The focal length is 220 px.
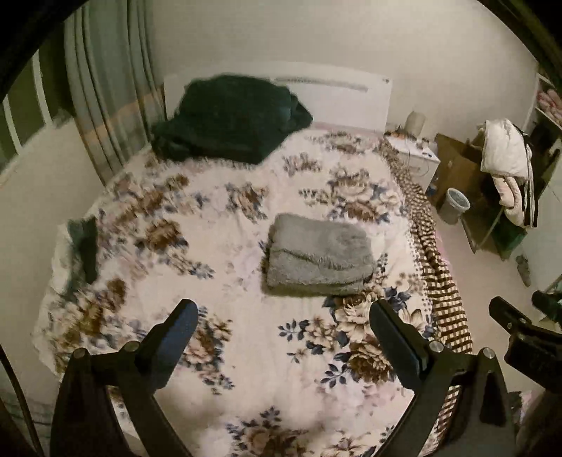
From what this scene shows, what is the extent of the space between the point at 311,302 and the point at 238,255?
0.298m

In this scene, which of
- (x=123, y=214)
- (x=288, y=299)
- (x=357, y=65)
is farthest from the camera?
(x=357, y=65)

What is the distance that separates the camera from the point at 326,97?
1.419 m

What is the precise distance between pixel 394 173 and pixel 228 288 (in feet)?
3.588

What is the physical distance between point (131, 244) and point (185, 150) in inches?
25.08

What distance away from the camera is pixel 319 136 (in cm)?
135.1

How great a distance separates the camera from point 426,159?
4.620 feet

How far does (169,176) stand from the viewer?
1.022 m

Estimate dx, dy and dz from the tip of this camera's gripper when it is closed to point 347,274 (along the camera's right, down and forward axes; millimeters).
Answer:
(190, 72, 473)

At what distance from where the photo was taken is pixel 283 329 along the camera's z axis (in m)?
0.577

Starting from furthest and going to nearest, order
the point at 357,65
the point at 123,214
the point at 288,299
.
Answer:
the point at 357,65 → the point at 123,214 → the point at 288,299

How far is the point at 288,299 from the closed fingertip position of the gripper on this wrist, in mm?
528

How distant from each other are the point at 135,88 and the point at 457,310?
2433 millimetres

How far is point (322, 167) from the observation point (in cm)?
109.8

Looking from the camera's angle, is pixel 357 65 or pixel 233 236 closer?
pixel 233 236

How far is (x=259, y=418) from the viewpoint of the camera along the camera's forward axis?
0.424 meters

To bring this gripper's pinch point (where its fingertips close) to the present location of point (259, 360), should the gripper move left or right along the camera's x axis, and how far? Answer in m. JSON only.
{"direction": "left", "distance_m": 0.062}

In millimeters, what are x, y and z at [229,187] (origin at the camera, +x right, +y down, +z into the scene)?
(-249, -233, 964)

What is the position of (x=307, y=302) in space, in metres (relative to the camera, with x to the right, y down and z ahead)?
(0.075, 0.194, 0.631)

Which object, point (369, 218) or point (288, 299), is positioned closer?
point (288, 299)

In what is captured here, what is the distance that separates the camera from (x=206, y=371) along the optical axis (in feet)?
1.578

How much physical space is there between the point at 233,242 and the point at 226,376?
463 mm

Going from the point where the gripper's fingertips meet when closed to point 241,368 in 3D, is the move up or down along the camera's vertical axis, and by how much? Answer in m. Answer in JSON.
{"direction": "down", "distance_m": 0.319}

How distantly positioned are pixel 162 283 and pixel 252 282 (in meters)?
0.322

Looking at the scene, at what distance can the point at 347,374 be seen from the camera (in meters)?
0.496

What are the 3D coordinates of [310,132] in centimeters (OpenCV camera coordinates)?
(19.8, -74.6, 138.6)
